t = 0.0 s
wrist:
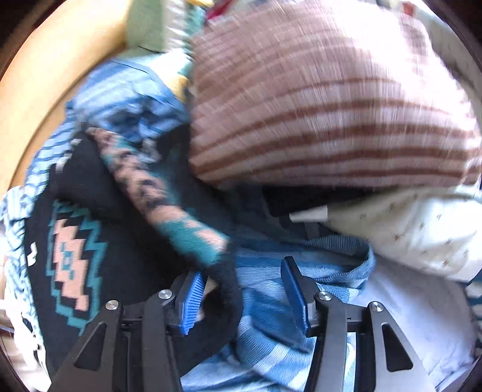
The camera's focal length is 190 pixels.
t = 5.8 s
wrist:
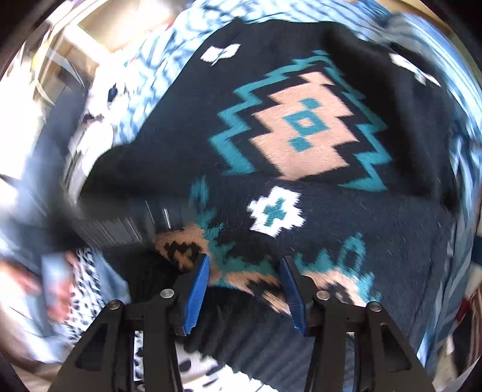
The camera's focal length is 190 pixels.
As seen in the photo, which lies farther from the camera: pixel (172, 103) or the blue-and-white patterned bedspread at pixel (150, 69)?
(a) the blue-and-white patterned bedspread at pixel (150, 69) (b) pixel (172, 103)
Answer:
a
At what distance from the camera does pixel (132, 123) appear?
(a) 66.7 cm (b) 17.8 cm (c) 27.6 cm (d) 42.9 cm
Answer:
c
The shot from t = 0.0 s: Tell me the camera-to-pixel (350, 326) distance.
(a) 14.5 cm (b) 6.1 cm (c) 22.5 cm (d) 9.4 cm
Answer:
b
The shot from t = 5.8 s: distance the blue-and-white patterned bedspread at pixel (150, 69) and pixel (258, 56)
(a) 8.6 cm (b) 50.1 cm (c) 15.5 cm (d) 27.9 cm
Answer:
d
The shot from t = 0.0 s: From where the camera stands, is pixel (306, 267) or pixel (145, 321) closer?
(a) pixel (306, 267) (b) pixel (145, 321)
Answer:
b
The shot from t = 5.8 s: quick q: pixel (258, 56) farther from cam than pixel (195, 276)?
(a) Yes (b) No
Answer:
a
